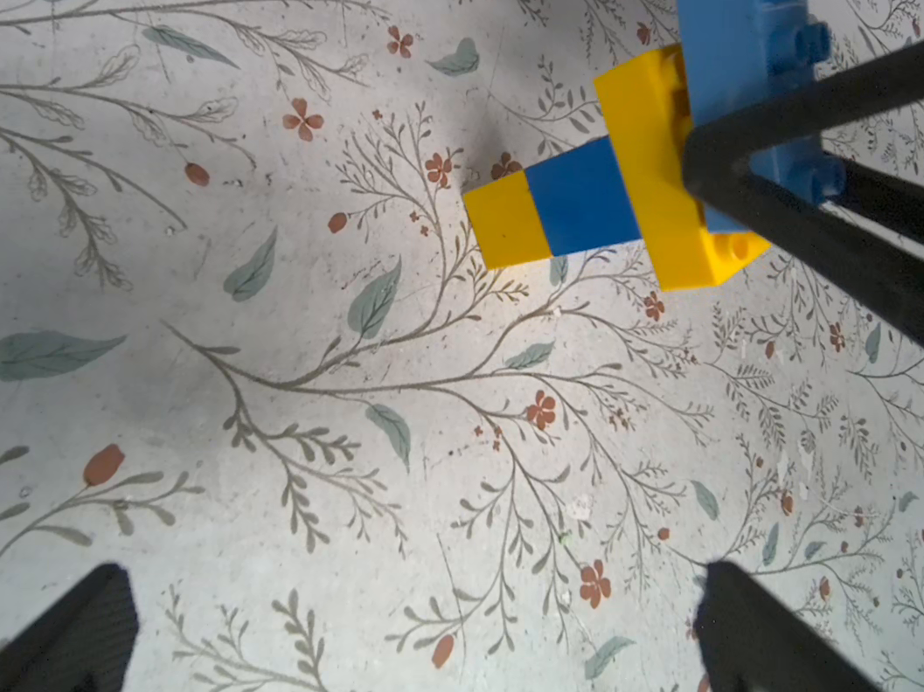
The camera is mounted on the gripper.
If the gripper's shell got scuffed by the blue toy block seen at (579, 190), which side, right or left in the camera's view, would the scuff least likely be on?
(A) left
(B) right
=> A
Is there more horizontal room between the yellow brick seen at (642, 89) and the right edge of the photo than between it and the left edge?
(A) yes
(B) no
=> B
